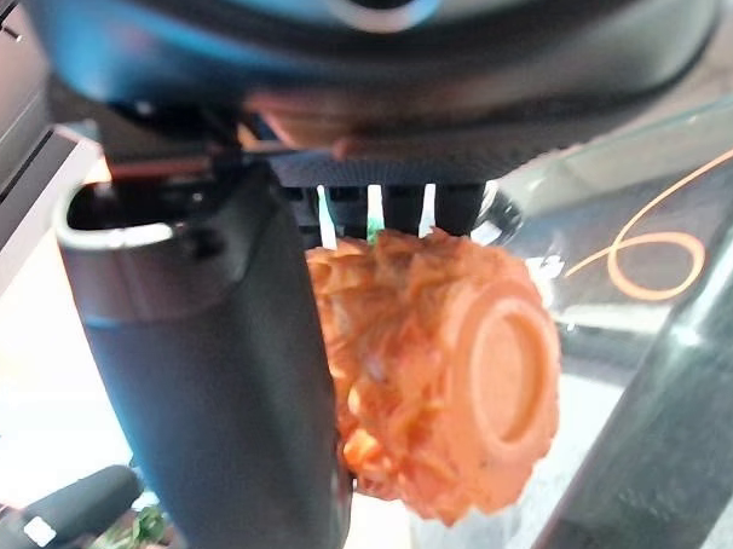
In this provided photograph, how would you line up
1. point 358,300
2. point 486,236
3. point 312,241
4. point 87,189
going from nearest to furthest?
point 87,189, point 358,300, point 312,241, point 486,236

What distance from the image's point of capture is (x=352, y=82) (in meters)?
0.05

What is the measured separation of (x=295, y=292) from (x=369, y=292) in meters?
0.04

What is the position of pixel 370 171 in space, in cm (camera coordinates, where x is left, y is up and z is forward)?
(-0.1, 2.2, 7.8)

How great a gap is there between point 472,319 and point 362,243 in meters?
0.04

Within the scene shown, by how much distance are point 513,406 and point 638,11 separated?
8.5 centimetres

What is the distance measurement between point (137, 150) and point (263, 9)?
1.02 inches

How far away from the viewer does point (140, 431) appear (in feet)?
0.19

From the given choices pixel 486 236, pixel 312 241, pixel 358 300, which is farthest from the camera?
pixel 486 236

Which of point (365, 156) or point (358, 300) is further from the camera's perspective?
point (358, 300)

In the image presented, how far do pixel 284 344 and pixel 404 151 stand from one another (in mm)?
38

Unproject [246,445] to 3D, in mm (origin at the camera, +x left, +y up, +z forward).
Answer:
(21, -30, 62)

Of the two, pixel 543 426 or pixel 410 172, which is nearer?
pixel 410 172

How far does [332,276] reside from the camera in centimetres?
10.3

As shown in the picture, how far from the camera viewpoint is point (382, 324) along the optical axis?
91 mm

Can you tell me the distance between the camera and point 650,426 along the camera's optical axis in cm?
21.4

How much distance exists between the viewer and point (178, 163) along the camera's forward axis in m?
0.05

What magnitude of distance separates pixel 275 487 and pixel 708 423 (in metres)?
0.24

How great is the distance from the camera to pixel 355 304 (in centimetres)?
9.6

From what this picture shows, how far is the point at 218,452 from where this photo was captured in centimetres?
6.1

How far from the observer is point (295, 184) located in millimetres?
84

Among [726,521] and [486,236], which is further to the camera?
[486,236]

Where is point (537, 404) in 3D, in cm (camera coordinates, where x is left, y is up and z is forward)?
(-4.7, -3.6, 9.9)
